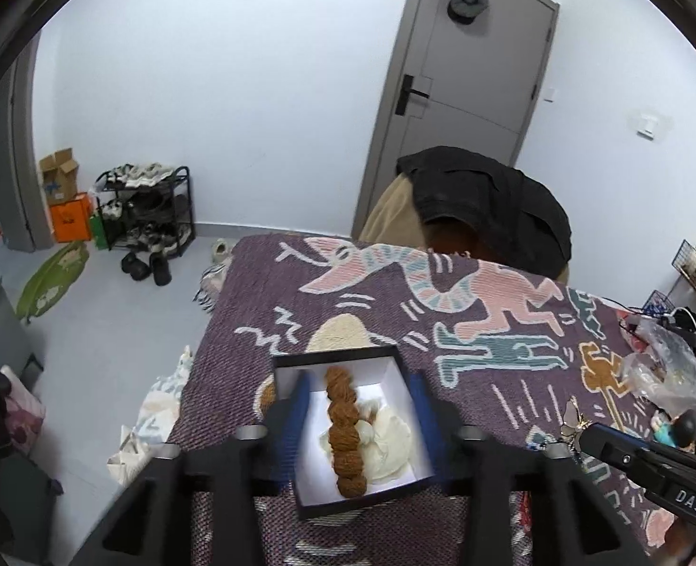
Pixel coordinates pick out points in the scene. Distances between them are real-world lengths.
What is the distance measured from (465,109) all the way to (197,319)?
175.3cm

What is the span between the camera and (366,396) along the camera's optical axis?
0.24m

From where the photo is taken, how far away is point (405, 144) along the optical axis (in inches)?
57.25

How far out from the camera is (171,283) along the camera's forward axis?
53.81 inches

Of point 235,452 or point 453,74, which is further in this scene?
point 453,74

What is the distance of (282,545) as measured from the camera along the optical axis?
14.0 centimetres

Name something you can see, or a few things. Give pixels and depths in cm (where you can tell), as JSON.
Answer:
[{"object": "patterned purple cloth", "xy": [381, 304], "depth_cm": 36.8}, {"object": "shoe rack", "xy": [144, 214], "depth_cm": 134.7}, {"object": "black coat", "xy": [490, 209], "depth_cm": 59.9}, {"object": "small figurine", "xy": [675, 429]}, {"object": "plastic bag", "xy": [665, 365]}, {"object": "brown bead bracelet", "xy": [343, 427]}]

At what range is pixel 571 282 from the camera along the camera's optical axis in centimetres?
102.9

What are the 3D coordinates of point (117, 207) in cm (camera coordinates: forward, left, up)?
(130.9, 138.6, 47.5)

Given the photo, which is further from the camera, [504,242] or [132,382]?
[132,382]

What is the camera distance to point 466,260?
1.398ft

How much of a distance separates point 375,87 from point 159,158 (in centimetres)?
129.3

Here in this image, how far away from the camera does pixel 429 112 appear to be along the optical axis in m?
1.33

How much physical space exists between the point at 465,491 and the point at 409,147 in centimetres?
164.8

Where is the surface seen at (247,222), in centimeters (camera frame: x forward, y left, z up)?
(172.4, 63.0, 38.1)

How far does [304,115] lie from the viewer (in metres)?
1.34

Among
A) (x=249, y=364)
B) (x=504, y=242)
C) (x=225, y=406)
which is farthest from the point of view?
(x=504, y=242)

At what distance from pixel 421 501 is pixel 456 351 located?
183 millimetres
